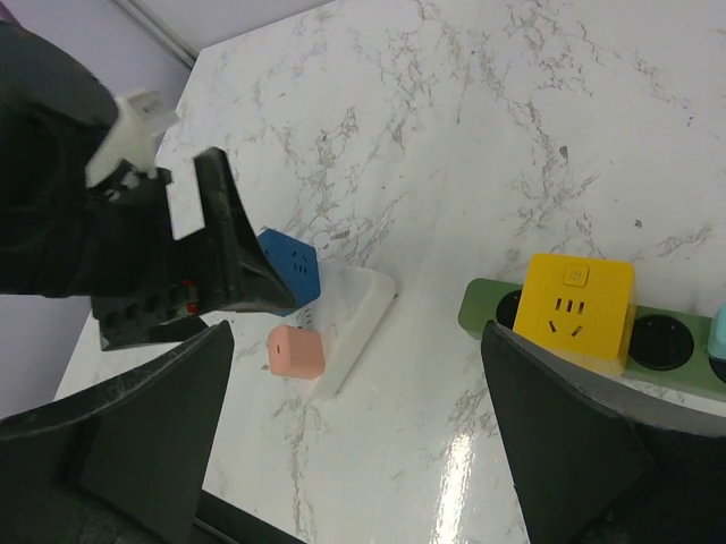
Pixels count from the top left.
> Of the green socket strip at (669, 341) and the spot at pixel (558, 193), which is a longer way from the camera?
The spot at pixel (558, 193)
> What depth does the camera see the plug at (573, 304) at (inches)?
Approximately 10 in
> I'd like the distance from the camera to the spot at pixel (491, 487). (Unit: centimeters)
Approximately 33 cm
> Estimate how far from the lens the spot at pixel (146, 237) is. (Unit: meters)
Approximately 0.26 m
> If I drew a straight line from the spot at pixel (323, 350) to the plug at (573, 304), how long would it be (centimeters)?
Approximately 22 cm
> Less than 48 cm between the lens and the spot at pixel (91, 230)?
Yep
